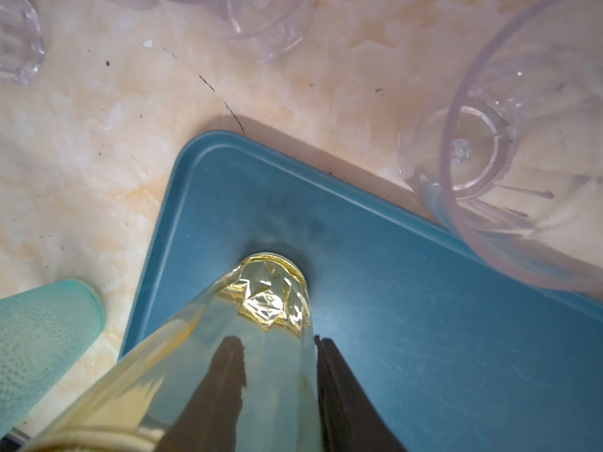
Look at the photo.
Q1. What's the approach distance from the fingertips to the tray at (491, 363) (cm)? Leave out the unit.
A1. 5.4

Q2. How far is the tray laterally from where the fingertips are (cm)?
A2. right: 14.4

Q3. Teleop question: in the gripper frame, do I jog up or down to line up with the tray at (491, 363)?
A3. down

